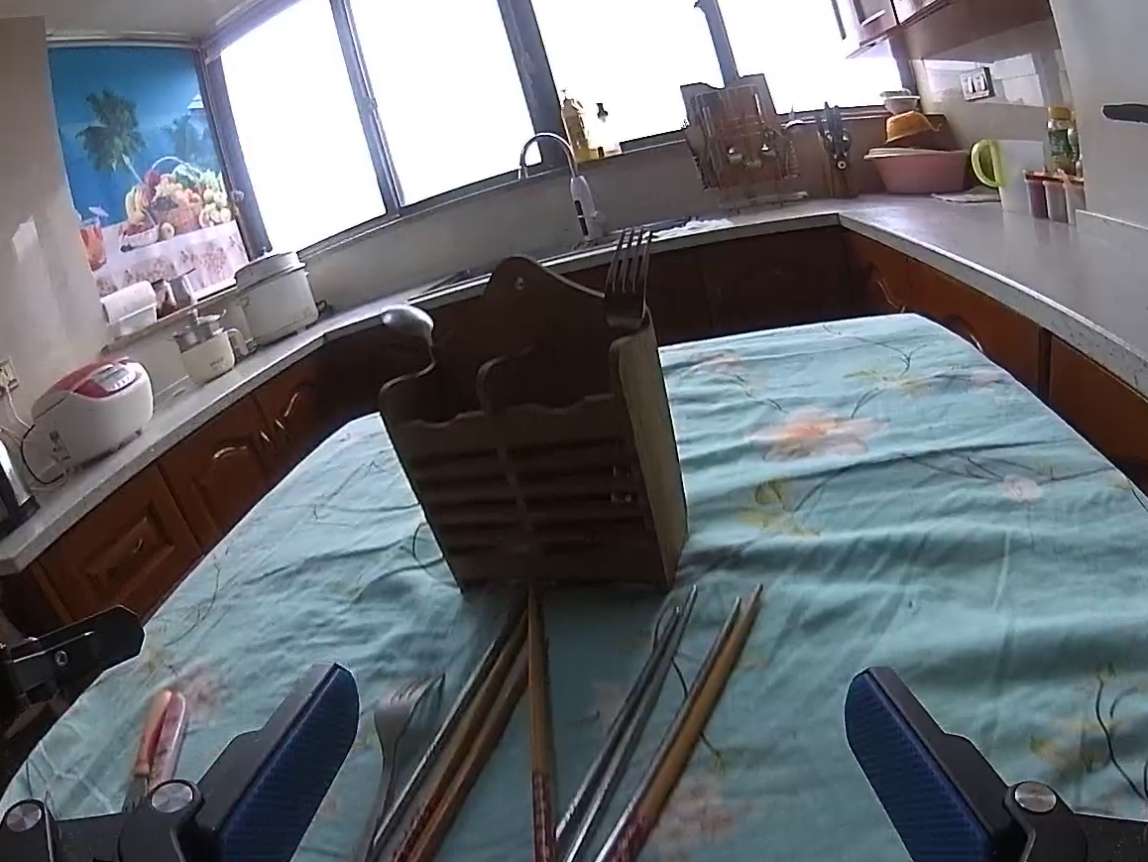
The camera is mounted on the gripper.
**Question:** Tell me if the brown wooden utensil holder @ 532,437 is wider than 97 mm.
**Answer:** yes

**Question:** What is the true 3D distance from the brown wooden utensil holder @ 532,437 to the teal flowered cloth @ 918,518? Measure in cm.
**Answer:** My estimate is 22.4 cm.

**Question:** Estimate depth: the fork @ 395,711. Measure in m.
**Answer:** It's roughly 0.287 m from the lens.

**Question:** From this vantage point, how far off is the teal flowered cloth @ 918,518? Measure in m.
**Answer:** 0.321 m from the camera.

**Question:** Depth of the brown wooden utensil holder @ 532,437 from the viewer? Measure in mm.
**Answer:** Its depth is about 305 mm.

